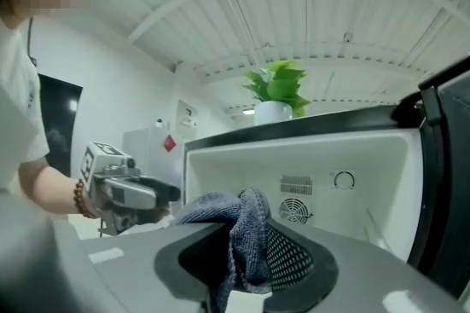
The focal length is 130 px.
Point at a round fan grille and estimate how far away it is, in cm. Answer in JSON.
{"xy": [294, 209], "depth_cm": 31.4}
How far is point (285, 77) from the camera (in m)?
0.238
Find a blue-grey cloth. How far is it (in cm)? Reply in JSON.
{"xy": [240, 233], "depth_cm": 8.3}
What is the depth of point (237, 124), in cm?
380.9
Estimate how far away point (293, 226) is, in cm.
8.2
